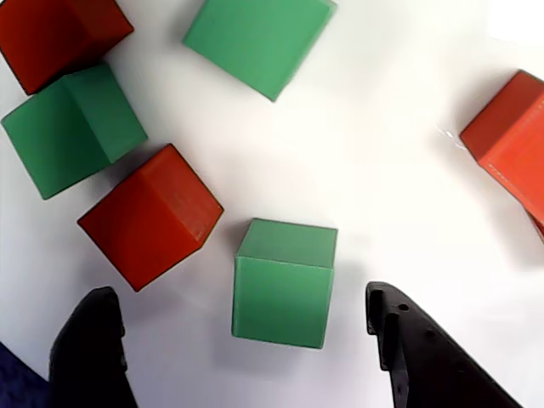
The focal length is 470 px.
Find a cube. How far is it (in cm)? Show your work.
Position in the image: (284, 269)
Edges: (234, 276), (330, 289)
Apparent size = √((330 − 234)² + (289 − 276)²) = 97 px
Physical size ≈ 2.1 cm
Depth = focal length × physical size ÷ apparent size = 470 × 2.1 ÷ 97 = 10.2 cm
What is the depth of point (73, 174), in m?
0.09
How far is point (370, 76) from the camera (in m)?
0.10
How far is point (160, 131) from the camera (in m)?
0.11
